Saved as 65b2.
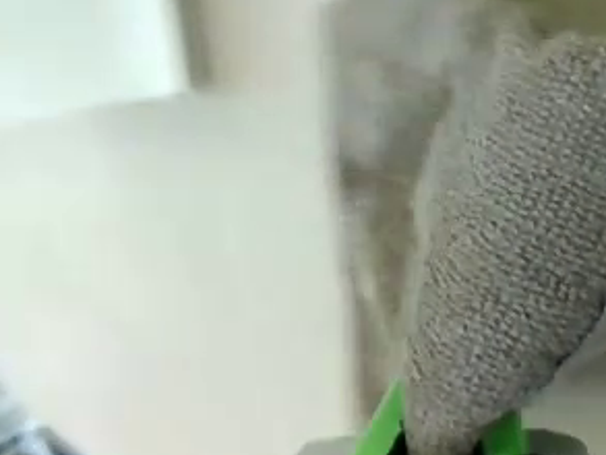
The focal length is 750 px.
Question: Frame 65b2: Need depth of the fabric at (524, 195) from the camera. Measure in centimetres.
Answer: roughly 12 cm

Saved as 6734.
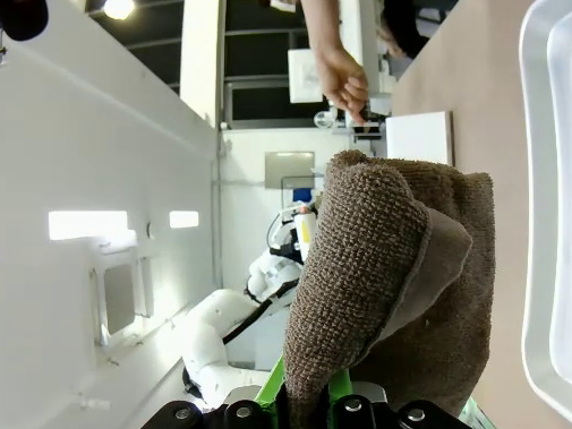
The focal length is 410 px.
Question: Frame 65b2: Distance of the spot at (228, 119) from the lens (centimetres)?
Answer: roughly 29 cm

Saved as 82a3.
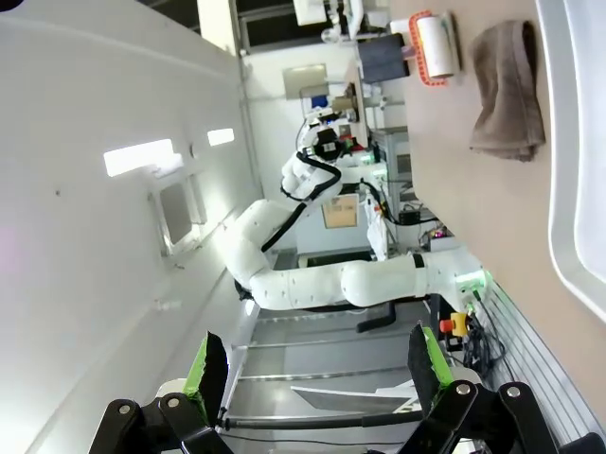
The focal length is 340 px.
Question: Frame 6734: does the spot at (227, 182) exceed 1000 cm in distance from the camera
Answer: no

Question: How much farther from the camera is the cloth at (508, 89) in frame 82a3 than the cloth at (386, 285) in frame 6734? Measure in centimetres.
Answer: 21 cm

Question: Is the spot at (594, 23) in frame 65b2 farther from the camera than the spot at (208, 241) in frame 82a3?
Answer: no

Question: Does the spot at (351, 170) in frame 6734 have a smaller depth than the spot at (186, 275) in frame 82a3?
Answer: yes

